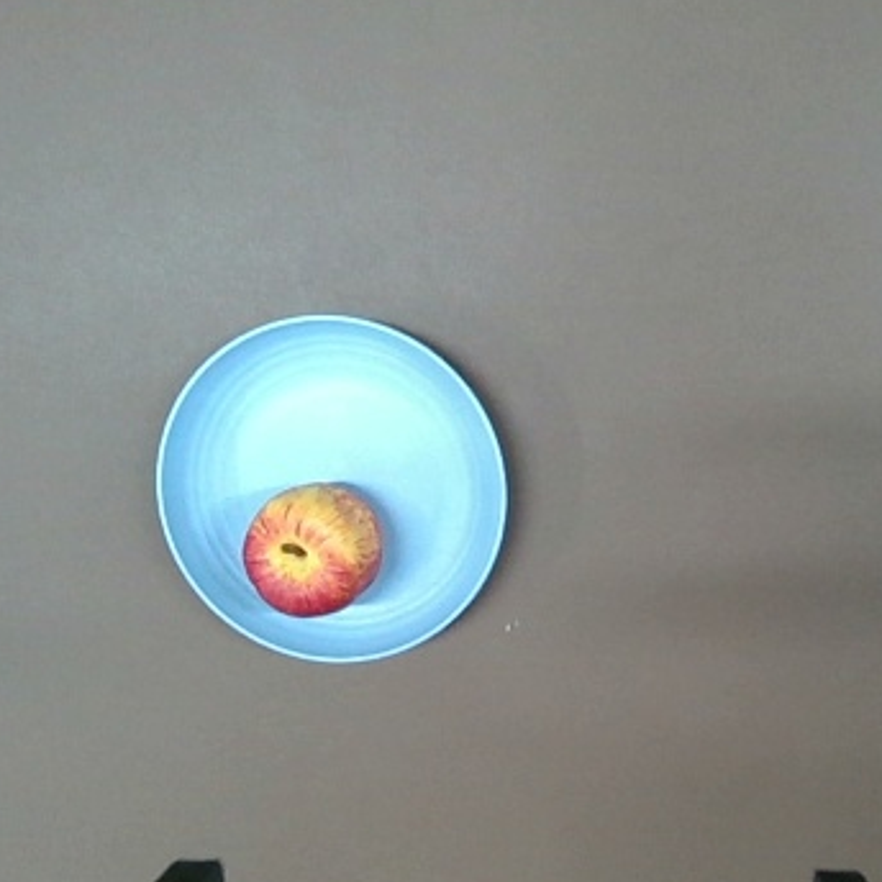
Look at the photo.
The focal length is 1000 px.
Work out how far the blue plate is from the camera's viewpoint. Tell me briefly. The range from the camera to the blue plate is 57.3 centimeters.
The blue plate: how wide? Tell me briefly. The true width of the blue plate is 20.0 centimeters.
depth from camera for the apple
Tell me briefly. Seen from the camera, the apple lies at a depth of 53.0 centimeters.
What would you say the width of the apple is? Tell me briefly. The breadth of the apple is about 7.3 centimeters.
